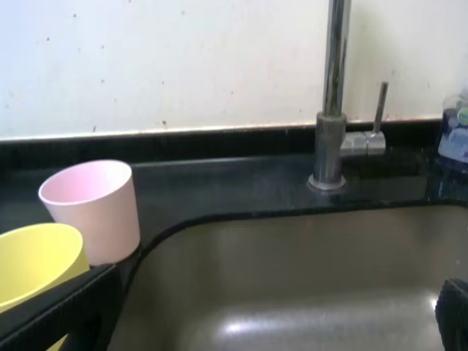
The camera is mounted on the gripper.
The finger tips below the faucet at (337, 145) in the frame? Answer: yes
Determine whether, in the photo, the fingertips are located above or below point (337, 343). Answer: above
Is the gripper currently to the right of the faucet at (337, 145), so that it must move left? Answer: no
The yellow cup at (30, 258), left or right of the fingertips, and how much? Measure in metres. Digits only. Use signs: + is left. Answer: +0.186
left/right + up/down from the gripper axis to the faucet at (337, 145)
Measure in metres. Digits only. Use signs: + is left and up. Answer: [-0.067, -0.087]
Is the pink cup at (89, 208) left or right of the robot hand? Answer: left
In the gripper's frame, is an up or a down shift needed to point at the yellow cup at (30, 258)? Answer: down
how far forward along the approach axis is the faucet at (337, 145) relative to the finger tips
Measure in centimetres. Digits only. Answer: 31.4
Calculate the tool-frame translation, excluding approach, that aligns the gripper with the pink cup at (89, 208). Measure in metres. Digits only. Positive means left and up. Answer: [+0.165, -0.079]
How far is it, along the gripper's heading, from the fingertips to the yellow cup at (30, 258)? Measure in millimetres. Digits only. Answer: 107
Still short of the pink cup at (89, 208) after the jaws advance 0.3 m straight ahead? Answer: no
